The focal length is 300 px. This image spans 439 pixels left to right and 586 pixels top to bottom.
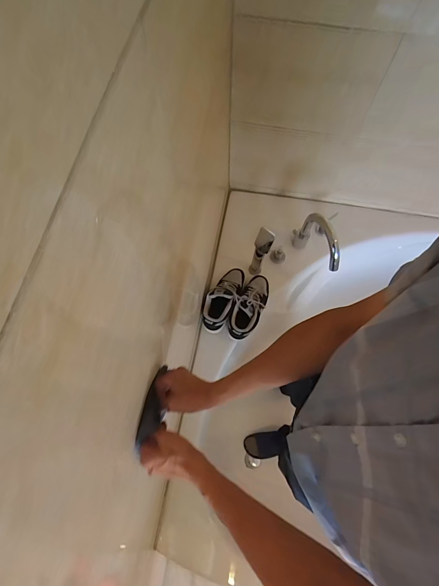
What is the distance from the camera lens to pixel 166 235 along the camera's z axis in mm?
1404

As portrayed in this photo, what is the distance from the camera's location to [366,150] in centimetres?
101.4

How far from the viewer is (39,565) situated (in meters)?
1.22

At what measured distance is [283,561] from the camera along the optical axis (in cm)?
35.1

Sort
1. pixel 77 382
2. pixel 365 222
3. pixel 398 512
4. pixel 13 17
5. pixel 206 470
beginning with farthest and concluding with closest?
1. pixel 365 222
2. pixel 77 382
3. pixel 206 470
4. pixel 398 512
5. pixel 13 17

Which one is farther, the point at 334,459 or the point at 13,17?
the point at 334,459

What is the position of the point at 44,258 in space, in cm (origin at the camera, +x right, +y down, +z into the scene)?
(-12.4, -2.4, 22.0)

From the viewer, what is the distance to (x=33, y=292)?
0.702 feet

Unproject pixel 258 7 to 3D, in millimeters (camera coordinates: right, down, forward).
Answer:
(110, -799, 874)

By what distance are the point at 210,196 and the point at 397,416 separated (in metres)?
1.23

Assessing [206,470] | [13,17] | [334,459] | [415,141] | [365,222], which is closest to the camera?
[13,17]

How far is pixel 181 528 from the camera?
3.176 feet

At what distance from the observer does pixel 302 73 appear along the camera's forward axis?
2.941 ft

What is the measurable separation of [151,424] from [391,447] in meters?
0.38

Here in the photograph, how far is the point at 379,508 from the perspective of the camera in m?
0.27

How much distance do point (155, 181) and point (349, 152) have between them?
0.71 m

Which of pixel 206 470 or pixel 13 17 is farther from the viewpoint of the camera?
pixel 206 470

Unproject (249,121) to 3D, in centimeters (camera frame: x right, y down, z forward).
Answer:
(10.2, -57.8, 104.4)

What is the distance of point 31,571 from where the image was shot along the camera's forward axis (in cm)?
119.9

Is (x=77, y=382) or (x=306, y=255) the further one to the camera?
(x=306, y=255)

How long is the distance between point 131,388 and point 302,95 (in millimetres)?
1181

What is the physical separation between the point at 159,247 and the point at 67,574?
143.7 cm

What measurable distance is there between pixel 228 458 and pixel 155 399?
1.06 m
